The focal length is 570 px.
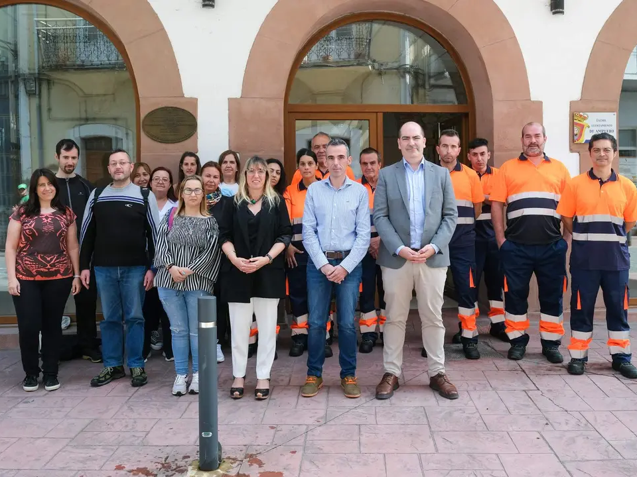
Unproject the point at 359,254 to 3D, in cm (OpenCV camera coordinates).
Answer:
(31, 12, 430)

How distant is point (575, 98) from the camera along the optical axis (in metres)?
6.37

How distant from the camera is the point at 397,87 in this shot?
683 cm

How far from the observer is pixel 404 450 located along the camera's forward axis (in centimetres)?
340

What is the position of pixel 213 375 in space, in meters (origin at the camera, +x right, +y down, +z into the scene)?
(-0.58, 0.76, 3.15)

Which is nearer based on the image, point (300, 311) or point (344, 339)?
point (344, 339)

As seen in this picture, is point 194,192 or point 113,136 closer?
point 194,192

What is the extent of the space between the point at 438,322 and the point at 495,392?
67 centimetres

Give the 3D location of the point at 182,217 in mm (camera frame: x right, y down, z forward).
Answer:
(-1061, -164, 4457)

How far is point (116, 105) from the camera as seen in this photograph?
6.42 m

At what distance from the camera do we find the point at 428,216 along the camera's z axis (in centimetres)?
428

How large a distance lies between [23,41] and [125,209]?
313 centimetres

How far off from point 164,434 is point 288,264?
2.16 meters

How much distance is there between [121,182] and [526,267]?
3.60 metres

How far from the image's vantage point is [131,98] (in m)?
6.42

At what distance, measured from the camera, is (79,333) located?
551 cm

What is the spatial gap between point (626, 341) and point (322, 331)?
254 centimetres

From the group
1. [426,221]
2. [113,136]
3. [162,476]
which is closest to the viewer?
[162,476]

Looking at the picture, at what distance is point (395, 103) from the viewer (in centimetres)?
680

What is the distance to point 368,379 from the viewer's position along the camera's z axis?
4753mm

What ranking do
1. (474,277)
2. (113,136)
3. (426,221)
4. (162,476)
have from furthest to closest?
(113,136) > (474,277) > (426,221) > (162,476)

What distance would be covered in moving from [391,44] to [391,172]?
9.93ft

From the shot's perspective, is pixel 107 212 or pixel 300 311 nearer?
pixel 107 212
